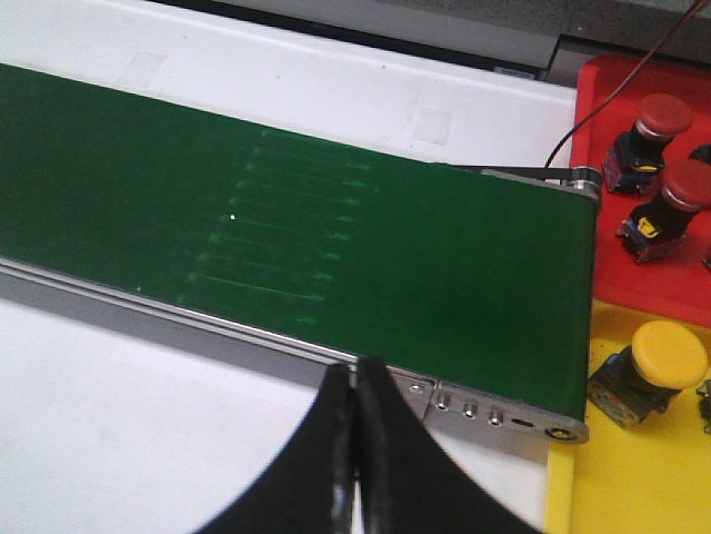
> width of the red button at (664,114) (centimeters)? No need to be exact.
4 cm
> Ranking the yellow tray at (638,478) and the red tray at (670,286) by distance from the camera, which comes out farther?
the red tray
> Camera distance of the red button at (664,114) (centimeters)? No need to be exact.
39 cm
